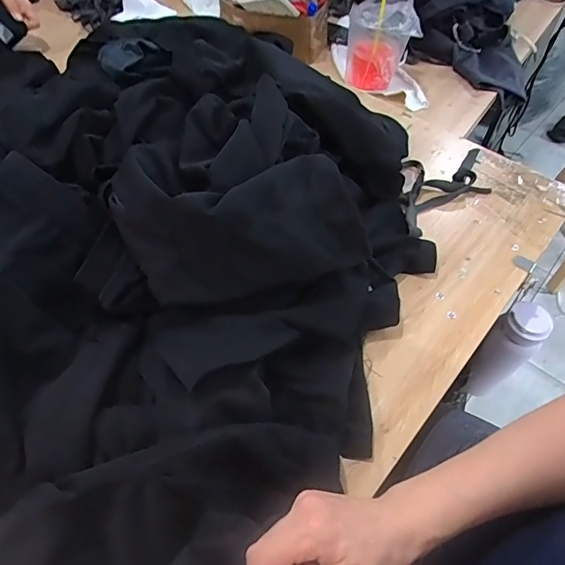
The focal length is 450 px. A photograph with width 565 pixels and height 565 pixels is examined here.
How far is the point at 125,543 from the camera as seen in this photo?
1.274ft

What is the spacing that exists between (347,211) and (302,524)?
0.315 meters

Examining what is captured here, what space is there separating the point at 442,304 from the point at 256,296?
0.264 meters

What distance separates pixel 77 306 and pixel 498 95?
934mm

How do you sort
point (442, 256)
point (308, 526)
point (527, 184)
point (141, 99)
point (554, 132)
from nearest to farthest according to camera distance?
1. point (308, 526)
2. point (141, 99)
3. point (442, 256)
4. point (527, 184)
5. point (554, 132)

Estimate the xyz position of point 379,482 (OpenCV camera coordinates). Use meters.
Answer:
(0.097, 0.200, 0.443)

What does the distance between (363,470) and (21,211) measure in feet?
1.367

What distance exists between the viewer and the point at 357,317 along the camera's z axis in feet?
1.738

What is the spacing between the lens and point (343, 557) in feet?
0.919

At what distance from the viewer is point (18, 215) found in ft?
1.387

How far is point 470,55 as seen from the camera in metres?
0.972

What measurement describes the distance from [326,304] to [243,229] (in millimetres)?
146

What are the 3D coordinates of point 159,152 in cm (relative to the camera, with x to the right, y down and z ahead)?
(-11.9, -12.6, 44.0)

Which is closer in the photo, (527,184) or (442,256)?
(442,256)

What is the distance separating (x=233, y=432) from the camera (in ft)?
1.299

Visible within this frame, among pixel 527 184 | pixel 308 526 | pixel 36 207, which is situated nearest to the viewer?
pixel 308 526

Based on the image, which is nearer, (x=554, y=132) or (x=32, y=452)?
(x=32, y=452)

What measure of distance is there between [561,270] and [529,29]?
0.753 meters

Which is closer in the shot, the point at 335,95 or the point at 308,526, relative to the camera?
the point at 308,526

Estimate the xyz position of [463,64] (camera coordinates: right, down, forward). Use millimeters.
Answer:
(400, -480, 966)

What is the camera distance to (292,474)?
41.5 centimetres

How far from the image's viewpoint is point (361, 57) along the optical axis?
891 mm

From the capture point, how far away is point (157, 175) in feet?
1.406
